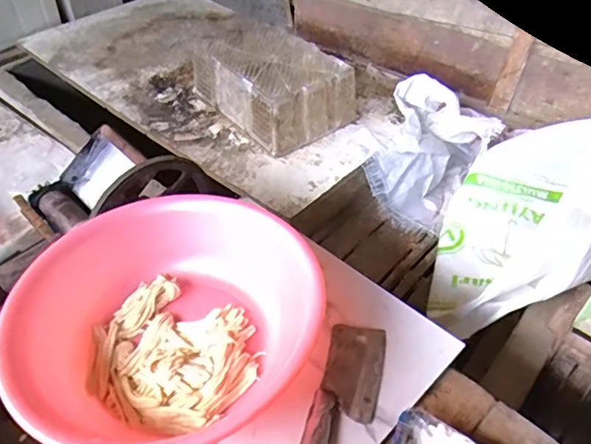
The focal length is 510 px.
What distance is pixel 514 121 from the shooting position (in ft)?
5.521

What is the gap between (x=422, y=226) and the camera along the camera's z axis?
4.900 feet

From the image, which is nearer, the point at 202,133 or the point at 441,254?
the point at 441,254

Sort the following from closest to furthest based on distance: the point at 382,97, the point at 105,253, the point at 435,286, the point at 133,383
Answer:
the point at 133,383 < the point at 105,253 < the point at 435,286 < the point at 382,97

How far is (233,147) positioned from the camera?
59.56 inches

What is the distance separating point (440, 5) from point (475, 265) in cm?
92.3

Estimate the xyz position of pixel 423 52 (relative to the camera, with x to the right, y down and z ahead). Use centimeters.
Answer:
(44.2, -58.5, 176.4)

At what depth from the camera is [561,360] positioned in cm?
101.9

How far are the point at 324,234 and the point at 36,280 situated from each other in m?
0.869

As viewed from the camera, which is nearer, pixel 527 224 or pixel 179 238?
pixel 179 238

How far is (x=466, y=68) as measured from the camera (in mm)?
1685

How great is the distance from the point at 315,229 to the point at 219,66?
58.5cm

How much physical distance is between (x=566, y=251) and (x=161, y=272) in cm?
79.8

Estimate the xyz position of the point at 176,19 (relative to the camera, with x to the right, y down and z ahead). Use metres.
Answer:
(-0.525, -0.893, 2.252)

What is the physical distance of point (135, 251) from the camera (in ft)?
2.682

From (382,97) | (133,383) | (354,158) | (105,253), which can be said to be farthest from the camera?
(382,97)

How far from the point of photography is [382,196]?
1.502 meters

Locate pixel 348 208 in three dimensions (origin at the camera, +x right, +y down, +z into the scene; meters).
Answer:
(0.158, -0.041, 1.530)

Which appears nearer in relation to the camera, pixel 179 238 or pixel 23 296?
pixel 23 296

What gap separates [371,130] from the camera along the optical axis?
1510mm

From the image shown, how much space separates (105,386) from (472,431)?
49.8 cm

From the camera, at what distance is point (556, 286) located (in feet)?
3.364

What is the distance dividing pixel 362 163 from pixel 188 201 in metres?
0.740
